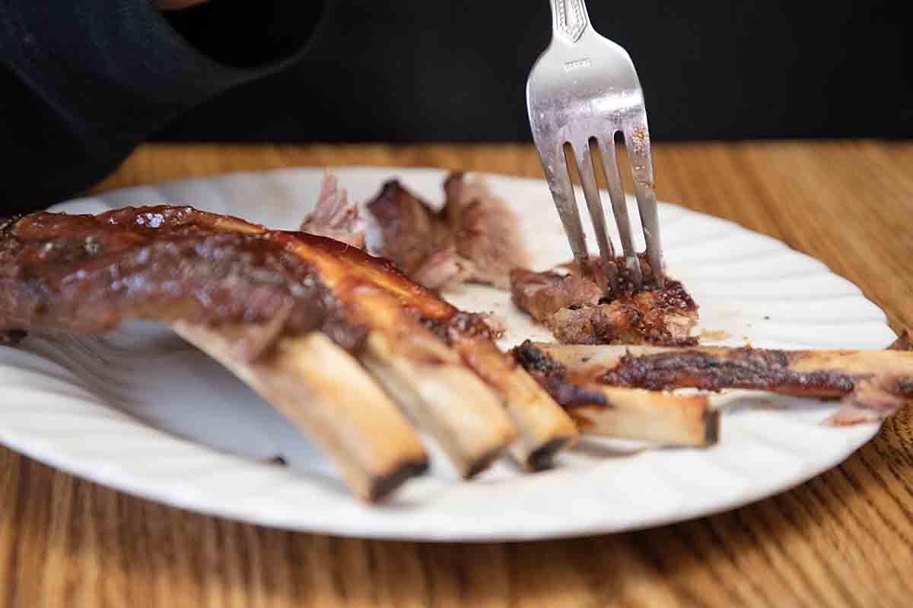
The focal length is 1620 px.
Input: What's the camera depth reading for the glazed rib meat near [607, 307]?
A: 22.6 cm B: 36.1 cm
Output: B
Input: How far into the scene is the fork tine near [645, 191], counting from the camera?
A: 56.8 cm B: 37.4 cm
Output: B
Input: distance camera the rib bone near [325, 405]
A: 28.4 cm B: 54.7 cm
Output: A
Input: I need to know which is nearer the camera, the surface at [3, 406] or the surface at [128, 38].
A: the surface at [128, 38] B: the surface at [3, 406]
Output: B
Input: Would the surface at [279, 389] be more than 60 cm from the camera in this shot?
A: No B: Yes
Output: A
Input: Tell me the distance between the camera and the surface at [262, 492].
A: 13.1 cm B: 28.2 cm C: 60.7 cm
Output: B
